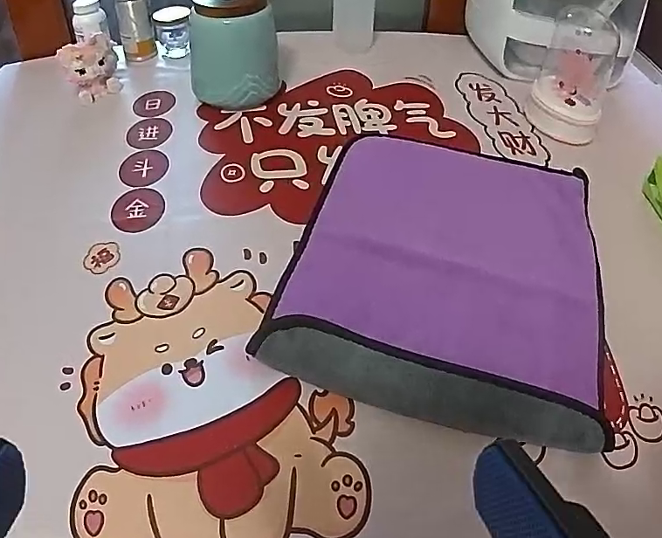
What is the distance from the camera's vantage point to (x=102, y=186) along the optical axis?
0.538m

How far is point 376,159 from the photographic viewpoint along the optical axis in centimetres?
58.3

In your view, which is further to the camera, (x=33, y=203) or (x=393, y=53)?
(x=393, y=53)

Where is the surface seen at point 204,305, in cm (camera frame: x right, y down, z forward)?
(-10.6, 3.1, 44.4)

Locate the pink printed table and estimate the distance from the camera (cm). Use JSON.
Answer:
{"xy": [3, 224], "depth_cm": 49.4}

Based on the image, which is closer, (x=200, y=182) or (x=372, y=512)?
(x=372, y=512)

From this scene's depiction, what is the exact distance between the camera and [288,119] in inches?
24.88

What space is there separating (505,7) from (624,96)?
0.277 meters

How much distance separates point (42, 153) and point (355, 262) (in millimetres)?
403

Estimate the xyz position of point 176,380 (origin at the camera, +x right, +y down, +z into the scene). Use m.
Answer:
(-0.117, 0.086, 0.396)

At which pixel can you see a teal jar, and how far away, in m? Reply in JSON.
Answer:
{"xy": [234, 54], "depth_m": 0.580}

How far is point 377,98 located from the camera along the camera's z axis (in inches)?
26.77

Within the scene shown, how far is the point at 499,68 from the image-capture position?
744 mm

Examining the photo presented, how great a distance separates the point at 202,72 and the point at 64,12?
13.57 inches

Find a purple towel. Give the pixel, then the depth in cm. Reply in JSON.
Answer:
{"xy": [448, 268], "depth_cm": 48.6}

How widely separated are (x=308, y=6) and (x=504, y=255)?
0.569 m

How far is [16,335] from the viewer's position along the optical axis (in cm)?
40.7

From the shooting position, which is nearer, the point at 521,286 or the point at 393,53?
the point at 521,286

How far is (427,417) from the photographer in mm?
386

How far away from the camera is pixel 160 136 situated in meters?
0.599

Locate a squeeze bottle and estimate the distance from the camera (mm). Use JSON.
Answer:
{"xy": [354, 2], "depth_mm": 712}

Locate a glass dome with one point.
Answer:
[579,67]
